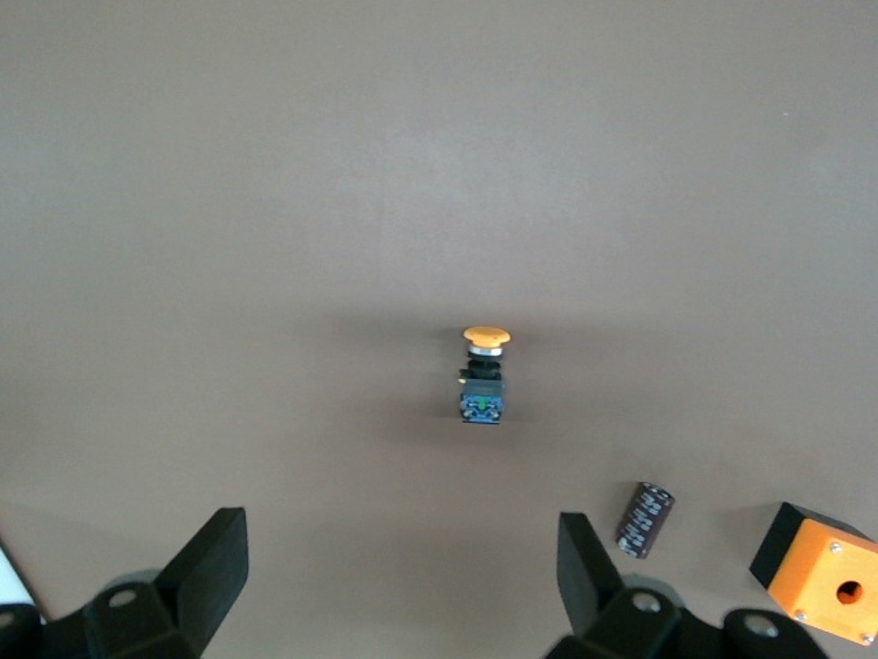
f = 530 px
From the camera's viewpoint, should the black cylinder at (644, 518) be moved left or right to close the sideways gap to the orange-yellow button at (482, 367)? Left.
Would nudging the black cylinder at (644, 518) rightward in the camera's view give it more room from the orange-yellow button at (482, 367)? Yes.
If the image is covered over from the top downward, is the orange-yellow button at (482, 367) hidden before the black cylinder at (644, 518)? Yes.
